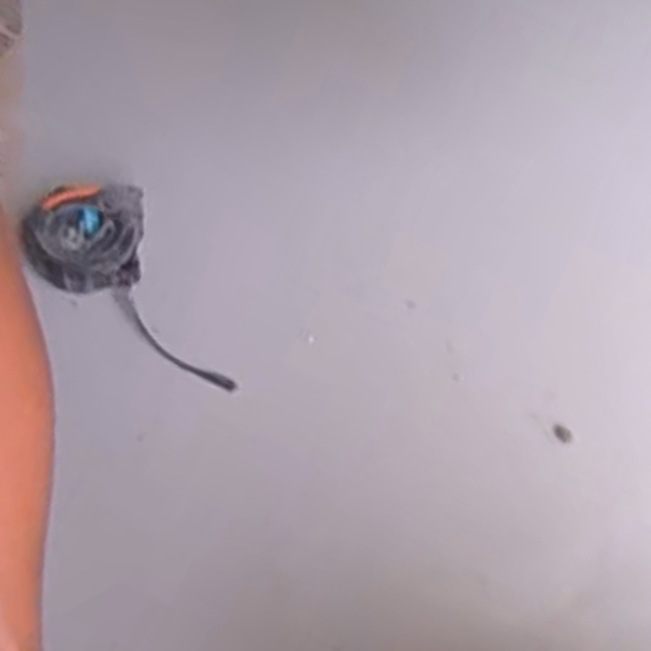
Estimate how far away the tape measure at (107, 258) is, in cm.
66.9
